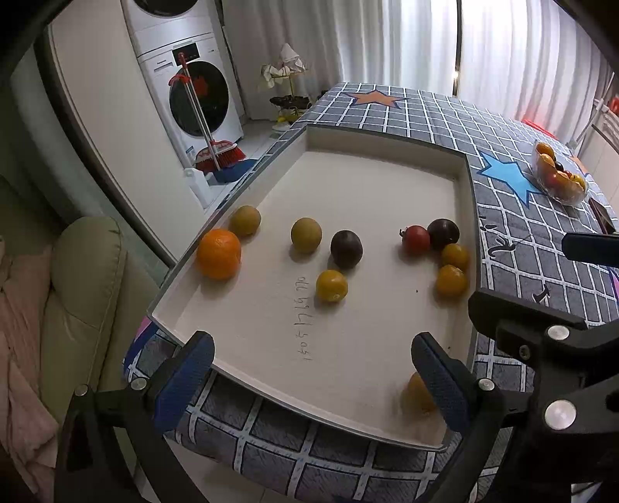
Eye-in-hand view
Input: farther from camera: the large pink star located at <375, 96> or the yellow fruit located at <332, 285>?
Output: large pink star
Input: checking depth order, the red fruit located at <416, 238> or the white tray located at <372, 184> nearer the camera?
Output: red fruit
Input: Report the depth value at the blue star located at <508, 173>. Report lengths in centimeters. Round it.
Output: 25
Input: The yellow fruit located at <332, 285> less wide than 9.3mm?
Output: No.
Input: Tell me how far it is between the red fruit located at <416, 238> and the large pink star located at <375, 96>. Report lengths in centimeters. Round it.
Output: 46
